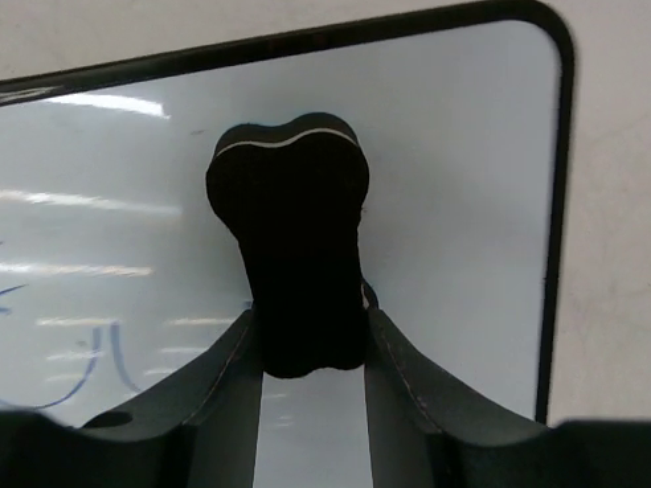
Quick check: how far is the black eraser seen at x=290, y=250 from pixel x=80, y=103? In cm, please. 6.8 cm
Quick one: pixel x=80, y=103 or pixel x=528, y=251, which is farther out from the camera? pixel x=528, y=251
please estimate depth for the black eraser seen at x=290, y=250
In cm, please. 13.8 cm
